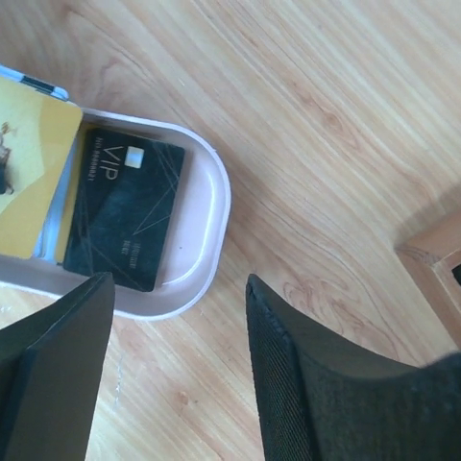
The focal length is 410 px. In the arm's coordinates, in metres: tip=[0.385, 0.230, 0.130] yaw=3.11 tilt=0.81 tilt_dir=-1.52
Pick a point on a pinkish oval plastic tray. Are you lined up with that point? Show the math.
Pinkish oval plastic tray: at (200, 215)
Where the gripper would land if lowered straight down: (195, 251)
Offset right in the image ≈ 0.003 m
Offset up in the image ≈ 0.021 m
Image right, in the arm's axes = (cos(yaw), sin(yaw)) = (cos(3.11), sin(3.11)) = (-1.000, 0.032)
Image up, in the arm's axes = (-sin(yaw), cos(yaw)) = (-0.032, -1.000)
Move = offset right * image right + offset up * image up = 0.003 * (-1.000, 0.032) + 0.021 * (-0.032, -1.000) = (-0.004, -0.021) m
Goal = tip + move = (0.385, 0.230) + (-0.004, -0.021) = (0.381, 0.209) m
Length of the move = sqrt((-0.004)^2 + (-0.021)^2) = 0.021 m
Lined up (within 0.02 m)? 0.021 >= 0.02, so no
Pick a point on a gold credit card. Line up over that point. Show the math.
Gold credit card: at (13, 120)
Where the gripper would land if lowered straight down: (195, 251)
Offset right in the image ≈ -0.070 m
Offset up in the image ≈ 0.062 m
Image right, in the arm's axes = (cos(yaw), sin(yaw)) = (cos(3.11), sin(3.11)) = (-1.000, 0.032)
Image up, in the arm's axes = (-sin(yaw), cos(yaw)) = (-0.032, -1.000)
Move = offset right * image right + offset up * image up = -0.070 * (-1.000, 0.032) + 0.062 * (-0.032, -1.000) = (0.068, -0.064) m
Goal = tip + move = (0.385, 0.230) + (0.068, -0.064) = (0.453, 0.166) m
Length of the move = sqrt(0.068^2 + (-0.064)^2) = 0.093 m
Lined up already (within 0.02 m)? 0.093 >= 0.02, so no
